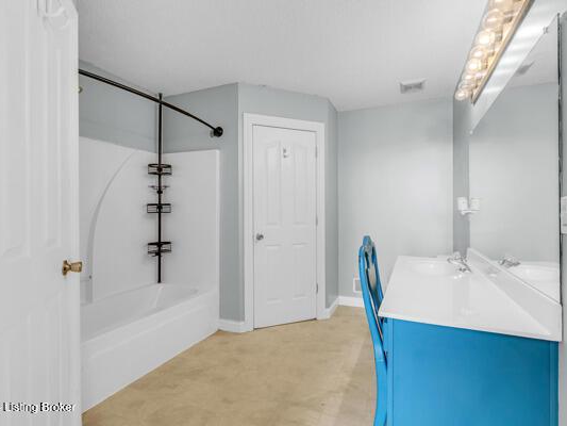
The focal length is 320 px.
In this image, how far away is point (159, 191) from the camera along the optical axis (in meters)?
3.24

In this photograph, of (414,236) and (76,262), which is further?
(414,236)

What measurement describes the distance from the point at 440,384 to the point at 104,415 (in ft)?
5.83

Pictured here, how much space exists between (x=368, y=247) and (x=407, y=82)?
1.98 meters

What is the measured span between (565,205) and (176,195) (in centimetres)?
305

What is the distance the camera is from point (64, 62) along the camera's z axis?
130cm

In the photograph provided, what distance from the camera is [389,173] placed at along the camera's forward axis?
371cm

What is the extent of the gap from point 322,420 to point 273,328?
142cm

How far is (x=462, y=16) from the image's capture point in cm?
201

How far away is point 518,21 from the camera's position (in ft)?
4.63

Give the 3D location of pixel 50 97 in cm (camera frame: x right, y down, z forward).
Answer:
(-88, -44, 119)

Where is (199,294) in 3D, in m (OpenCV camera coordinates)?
(-0.78, 0.75, 2.92)

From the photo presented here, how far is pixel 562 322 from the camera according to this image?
41.3 inches

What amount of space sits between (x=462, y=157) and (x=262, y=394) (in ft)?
8.30

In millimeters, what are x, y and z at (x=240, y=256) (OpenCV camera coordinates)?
(-415, 418, 3079)

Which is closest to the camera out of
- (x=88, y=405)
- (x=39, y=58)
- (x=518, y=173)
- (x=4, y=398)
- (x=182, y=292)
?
(x=4, y=398)

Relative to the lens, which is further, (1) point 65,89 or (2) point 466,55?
(2) point 466,55

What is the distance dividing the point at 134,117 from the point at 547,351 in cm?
342

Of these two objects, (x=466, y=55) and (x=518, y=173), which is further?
(x=466, y=55)

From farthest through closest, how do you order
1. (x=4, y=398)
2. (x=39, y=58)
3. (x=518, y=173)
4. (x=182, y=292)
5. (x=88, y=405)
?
(x=182, y=292) > (x=88, y=405) > (x=518, y=173) > (x=39, y=58) > (x=4, y=398)

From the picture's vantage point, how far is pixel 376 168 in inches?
148

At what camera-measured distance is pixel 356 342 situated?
2803 millimetres

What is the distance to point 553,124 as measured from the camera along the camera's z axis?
1.12m
